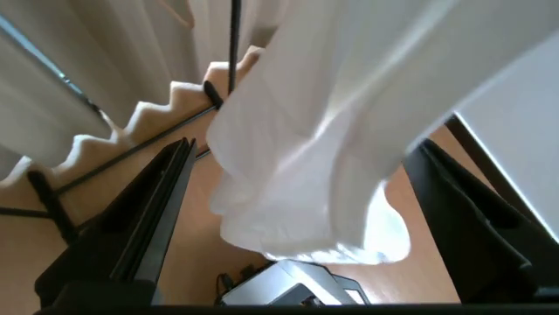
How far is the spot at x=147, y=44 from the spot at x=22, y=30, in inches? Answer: About 13.9 in.
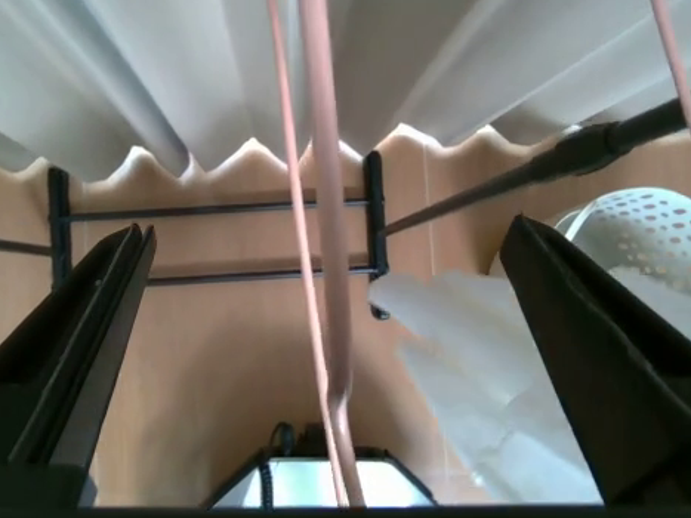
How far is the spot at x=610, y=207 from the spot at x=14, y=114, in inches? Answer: About 44.5 in.
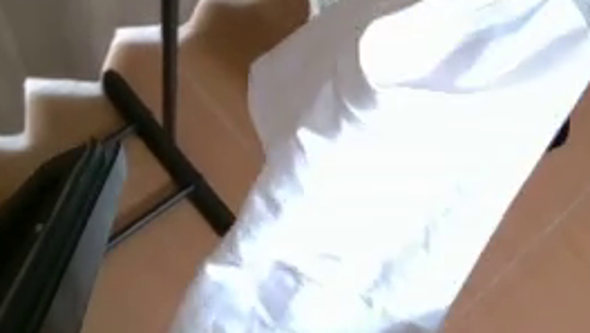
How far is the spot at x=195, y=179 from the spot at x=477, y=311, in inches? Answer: About 23.3 in.
